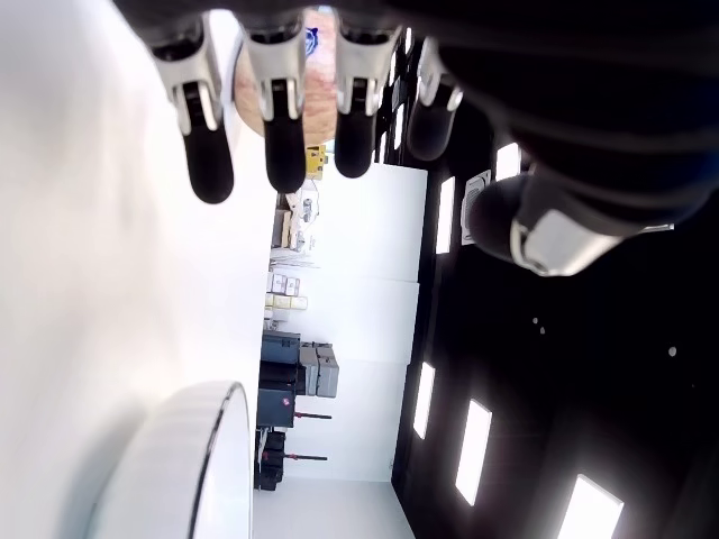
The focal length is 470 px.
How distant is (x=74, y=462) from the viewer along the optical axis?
0.093 metres

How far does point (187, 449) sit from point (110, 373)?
45mm

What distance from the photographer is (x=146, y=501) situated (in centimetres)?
8.3

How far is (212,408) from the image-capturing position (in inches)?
4.69

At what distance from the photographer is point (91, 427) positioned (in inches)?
4.22

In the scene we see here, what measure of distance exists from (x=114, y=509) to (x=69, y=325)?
4.5cm

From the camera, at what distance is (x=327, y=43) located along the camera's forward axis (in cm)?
23.3

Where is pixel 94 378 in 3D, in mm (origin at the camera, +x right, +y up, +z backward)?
(-73, -30, -112)

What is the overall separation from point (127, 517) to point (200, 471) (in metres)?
0.021

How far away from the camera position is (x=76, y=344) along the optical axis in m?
0.100

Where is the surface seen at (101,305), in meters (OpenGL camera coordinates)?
(-0.072, -0.010, -0.117)

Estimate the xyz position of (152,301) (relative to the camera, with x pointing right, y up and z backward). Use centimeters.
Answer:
(-7.8, -1.2, -16.7)

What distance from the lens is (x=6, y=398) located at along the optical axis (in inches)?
2.55

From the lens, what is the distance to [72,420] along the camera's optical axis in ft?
0.312

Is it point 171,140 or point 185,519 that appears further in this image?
point 171,140

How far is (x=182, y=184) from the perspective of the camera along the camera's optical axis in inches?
7.64

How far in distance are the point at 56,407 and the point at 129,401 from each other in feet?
0.188

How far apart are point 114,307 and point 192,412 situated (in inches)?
1.61
